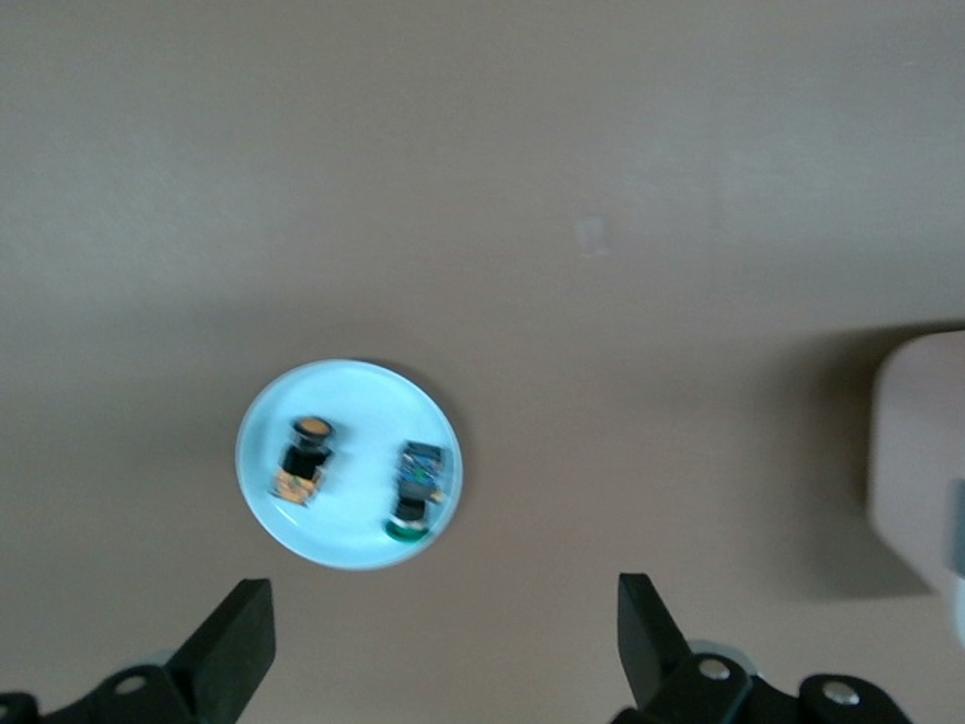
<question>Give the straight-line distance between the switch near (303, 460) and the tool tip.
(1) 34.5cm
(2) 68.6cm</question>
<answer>1</answer>
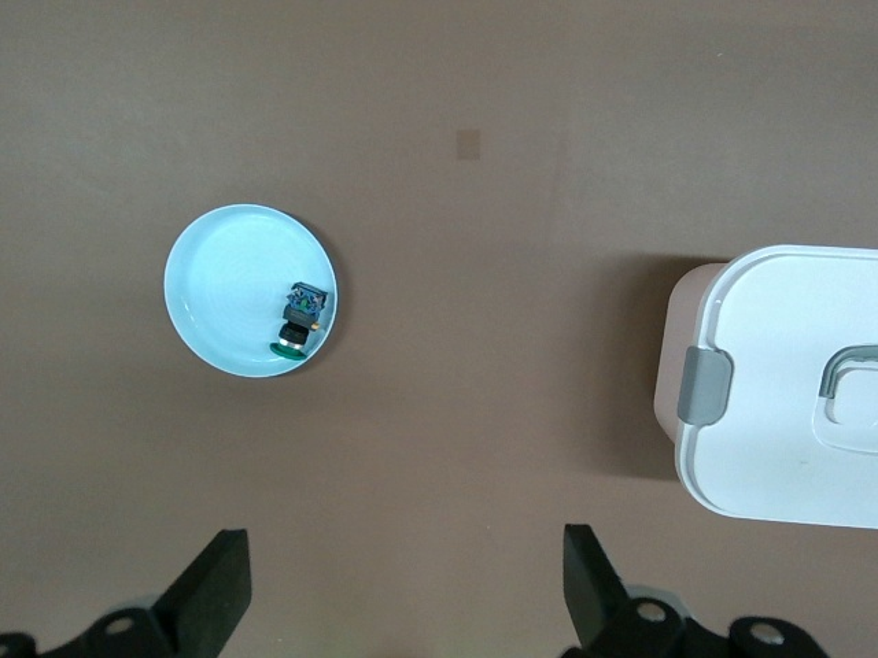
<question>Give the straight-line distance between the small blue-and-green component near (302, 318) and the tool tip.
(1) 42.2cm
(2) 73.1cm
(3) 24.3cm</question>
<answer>1</answer>
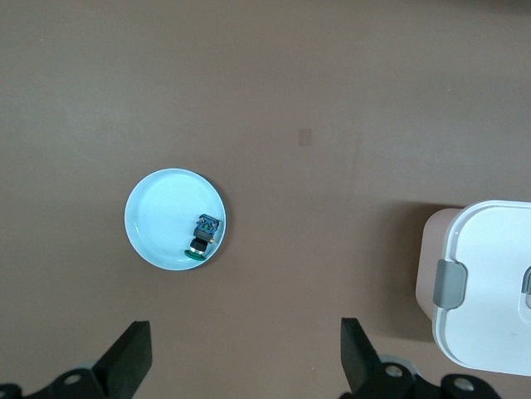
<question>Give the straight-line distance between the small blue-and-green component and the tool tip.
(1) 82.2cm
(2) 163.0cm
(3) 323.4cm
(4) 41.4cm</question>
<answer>4</answer>
